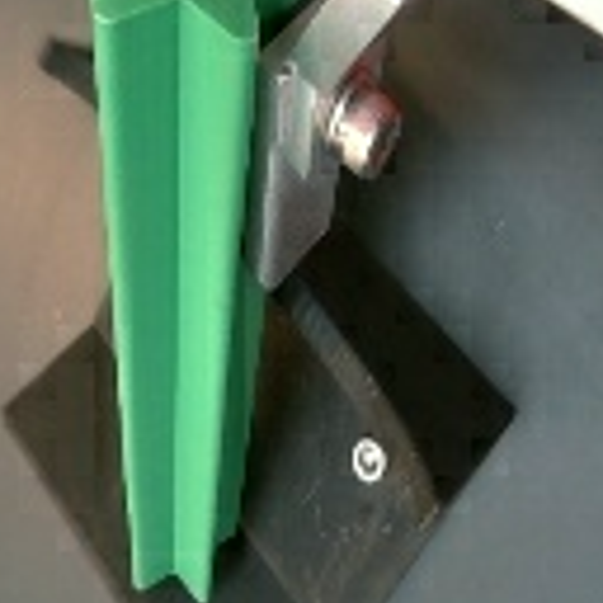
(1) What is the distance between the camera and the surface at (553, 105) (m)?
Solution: 0.197
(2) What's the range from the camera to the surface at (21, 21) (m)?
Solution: 0.271
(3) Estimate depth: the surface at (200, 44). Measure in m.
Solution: 0.118
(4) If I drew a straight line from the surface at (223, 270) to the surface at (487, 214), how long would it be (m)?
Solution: 0.092
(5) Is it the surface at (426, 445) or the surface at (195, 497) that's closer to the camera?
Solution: surface at (426, 445)
